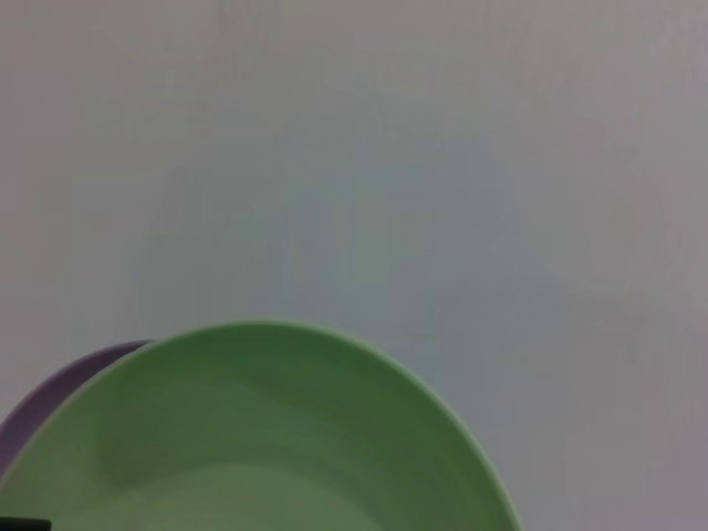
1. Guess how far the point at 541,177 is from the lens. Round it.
About 56 cm.
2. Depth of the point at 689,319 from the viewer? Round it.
52 cm, roughly.
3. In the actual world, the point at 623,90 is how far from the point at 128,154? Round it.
Just about 44 cm.
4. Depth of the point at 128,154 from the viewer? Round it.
The depth is 63 cm.
